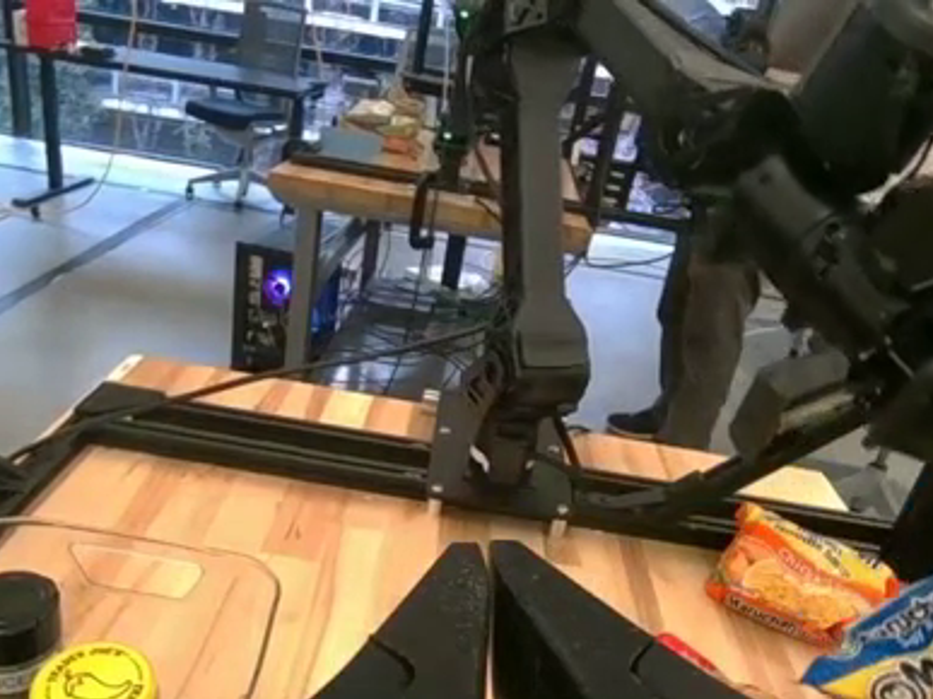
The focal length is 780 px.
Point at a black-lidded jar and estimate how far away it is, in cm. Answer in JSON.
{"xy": [8, 625], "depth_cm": 34.3}
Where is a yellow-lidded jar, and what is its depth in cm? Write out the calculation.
Position in the image: (92, 685)
Opposite edges: (32, 689), (157, 689)
Apparent size = 157 − 32 = 125 px
Actual size ≈ 4.8 cm
Distance from the camera = focal length × actual size / apparent size = 780 × 4.8 / 125 = 30.0 cm
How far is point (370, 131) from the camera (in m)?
2.177
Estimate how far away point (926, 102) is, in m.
0.323
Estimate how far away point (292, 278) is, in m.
1.955
